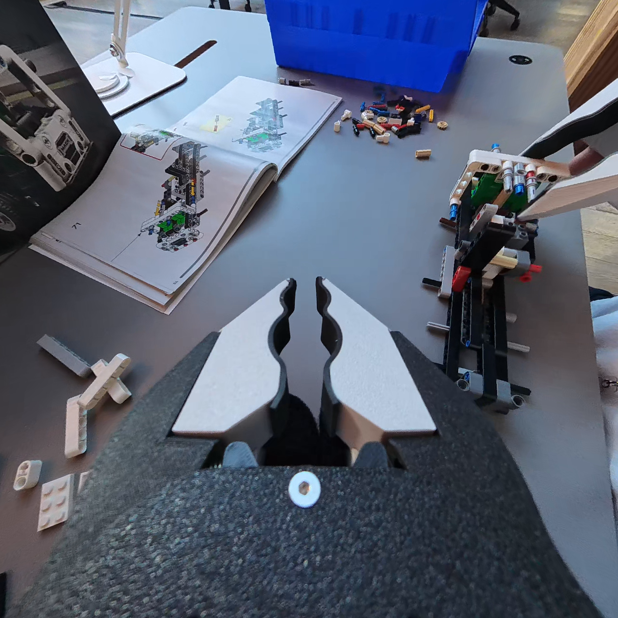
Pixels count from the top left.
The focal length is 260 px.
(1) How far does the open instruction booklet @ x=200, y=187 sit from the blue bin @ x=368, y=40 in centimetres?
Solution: 32.2
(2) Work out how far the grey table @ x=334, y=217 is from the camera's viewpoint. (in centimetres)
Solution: 26.4
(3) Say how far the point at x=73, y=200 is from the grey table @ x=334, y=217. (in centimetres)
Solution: 28.0
